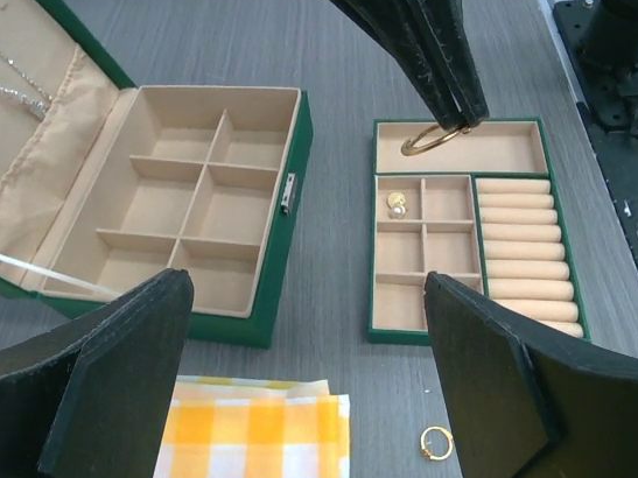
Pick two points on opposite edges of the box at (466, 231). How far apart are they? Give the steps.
Physical size ≈ 15.5 cm
Opposite edges: (372, 232), (566, 231)
Size in the image = √((566 − 372)² + (232 − 231)²) = 194 px
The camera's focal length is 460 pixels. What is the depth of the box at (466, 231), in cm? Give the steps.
Depth = focal length × physical size ÷ size in the image = 460 × 15.5 ÷ 194 = 36.8 cm
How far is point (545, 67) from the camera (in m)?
0.490
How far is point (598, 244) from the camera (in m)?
0.375
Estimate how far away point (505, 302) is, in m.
0.339
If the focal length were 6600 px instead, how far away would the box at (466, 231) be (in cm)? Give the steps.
Depth = focal length × physical size ÷ size in the image = 6600 × 15.5 ÷ 194 = 527.3 cm
